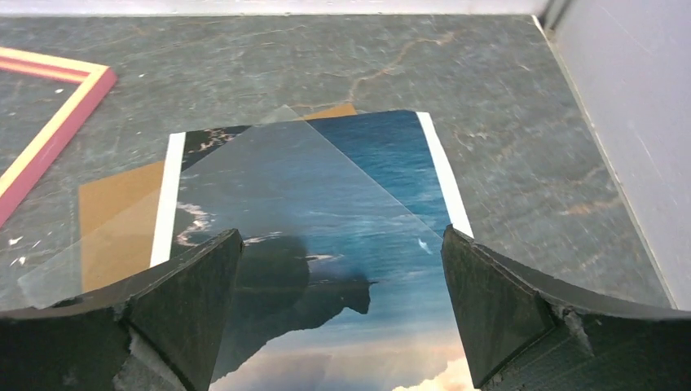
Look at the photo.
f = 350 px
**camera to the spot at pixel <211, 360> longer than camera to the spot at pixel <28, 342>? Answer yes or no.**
yes

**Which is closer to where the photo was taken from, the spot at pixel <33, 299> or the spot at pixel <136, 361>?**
the spot at pixel <136, 361>

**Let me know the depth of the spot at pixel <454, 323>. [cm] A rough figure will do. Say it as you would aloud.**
twenty-nine centimetres

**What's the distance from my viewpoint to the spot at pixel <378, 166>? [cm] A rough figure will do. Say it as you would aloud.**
thirty-seven centimetres

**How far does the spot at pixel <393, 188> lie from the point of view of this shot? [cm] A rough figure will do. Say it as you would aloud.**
thirty-six centimetres

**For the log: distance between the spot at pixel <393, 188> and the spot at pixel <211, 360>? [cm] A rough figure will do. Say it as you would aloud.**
twenty-seven centimetres

